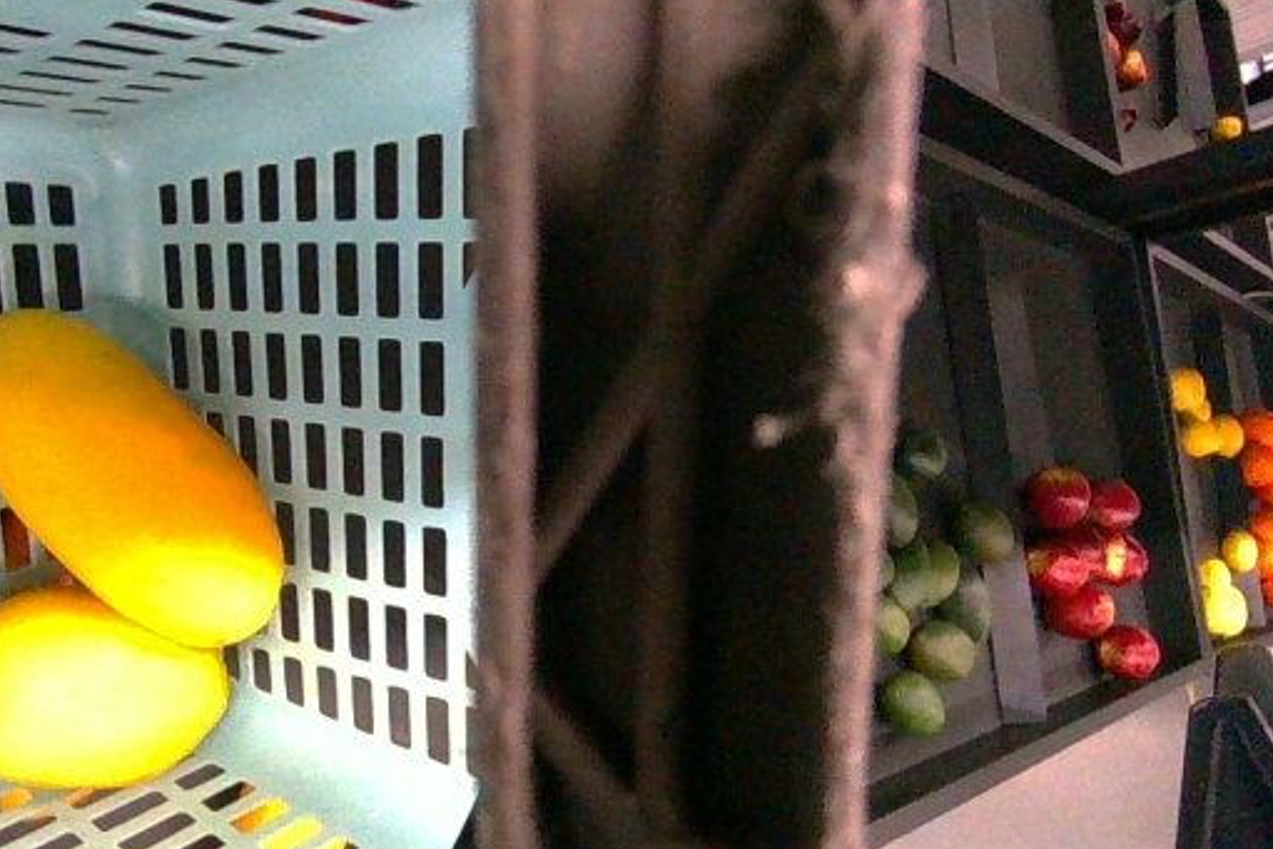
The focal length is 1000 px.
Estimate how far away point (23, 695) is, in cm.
27.4
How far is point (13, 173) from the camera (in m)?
0.293
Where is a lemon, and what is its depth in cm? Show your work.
Position in the image: (58, 693)
Edge pixels: (42, 786), (119, 616)
Apparent size = sqrt((119 - 42)^2 + (786 - 616)^2) = 187 px
Physical size ≈ 5.2 cm
Distance from the camera = focal length * physical size / apparent size = 1000 * 5.2 / 187 = 27.8 cm
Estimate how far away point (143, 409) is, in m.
0.278
